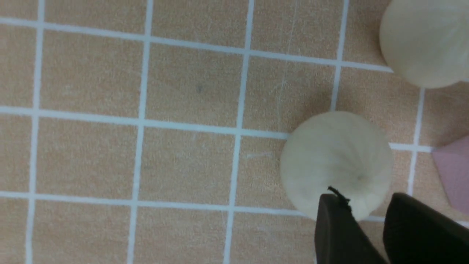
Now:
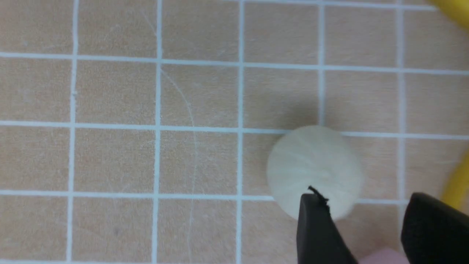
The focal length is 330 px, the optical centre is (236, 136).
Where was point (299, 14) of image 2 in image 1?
out of view
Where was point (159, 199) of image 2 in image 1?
[251, 57]
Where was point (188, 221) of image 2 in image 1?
[281, 84]
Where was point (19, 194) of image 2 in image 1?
[85, 34]
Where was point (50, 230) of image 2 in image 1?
[122, 81]
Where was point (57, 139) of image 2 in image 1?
out of view
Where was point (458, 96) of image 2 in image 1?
out of view
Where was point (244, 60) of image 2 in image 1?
out of view
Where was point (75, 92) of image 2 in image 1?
out of view
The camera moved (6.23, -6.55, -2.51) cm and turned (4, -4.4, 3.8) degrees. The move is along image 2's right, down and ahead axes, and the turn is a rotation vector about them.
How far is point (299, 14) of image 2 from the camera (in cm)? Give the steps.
Match in image 1: out of view, so can't triangulate
Depth by eye ≈ 19.9 cm
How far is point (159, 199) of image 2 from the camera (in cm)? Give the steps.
Match in image 1: (251, 57)
Lens distortion: small
Without the rotation = (251, 57) rotated by (-4, 4.4, -3.8) degrees = (272, 79)
Shift in y = 79 − 199 = -120 px
Pixels from centre = 79 − 136 = -57 px
Depth = (focal length × move down − pixels from centre × move ahead) ÷ shift = (330 × (-6.55) − (-57) × (-2.51)) ÷ (-120) = (-2161.5 − 143.07) ÷ (-120) = -2304.57 ÷ (-120) = 19.2 cm
